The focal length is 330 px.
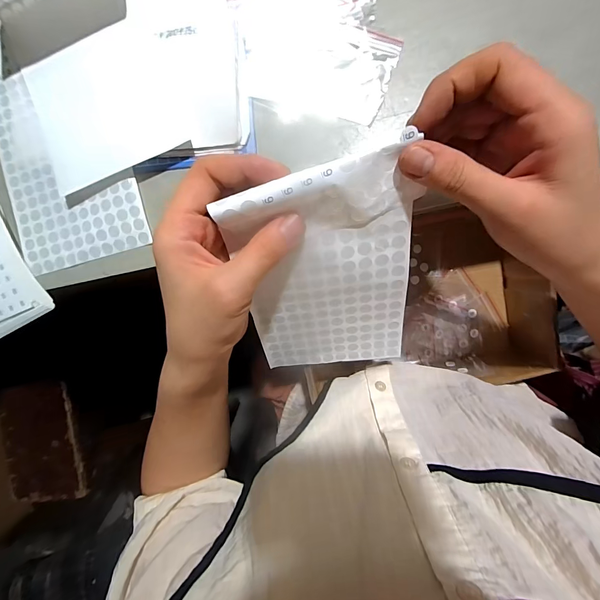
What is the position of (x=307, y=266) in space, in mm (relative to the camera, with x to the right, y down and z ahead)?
(6, -24, 239)

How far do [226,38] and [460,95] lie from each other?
21.0cm

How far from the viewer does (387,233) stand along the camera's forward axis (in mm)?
227

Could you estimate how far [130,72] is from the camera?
285 millimetres

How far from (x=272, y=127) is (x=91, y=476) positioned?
2.367 ft

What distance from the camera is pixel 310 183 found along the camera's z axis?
0.188 m

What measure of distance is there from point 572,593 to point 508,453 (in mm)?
84

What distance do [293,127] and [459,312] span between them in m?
0.275

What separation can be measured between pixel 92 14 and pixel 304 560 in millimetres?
450

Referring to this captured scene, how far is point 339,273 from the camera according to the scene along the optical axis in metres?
0.244

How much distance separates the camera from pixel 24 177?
0.301 metres

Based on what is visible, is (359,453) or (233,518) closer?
(233,518)

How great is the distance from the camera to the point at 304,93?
0.271 m

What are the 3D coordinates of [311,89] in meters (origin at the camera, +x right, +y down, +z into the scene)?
(0.009, -0.171, 0.270)

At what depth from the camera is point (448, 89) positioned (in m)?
0.167

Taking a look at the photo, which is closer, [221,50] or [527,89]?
[527,89]

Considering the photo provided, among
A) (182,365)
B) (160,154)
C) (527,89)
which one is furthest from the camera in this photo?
(160,154)

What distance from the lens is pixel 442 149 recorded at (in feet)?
0.590

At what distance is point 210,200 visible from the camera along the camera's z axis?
0.642 ft

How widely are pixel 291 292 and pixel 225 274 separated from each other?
0.081 metres

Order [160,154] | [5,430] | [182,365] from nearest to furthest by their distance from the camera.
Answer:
1. [182,365]
2. [160,154]
3. [5,430]

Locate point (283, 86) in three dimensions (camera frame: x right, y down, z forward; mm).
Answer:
(-13, -175, 272)

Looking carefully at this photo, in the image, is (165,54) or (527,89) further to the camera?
(165,54)
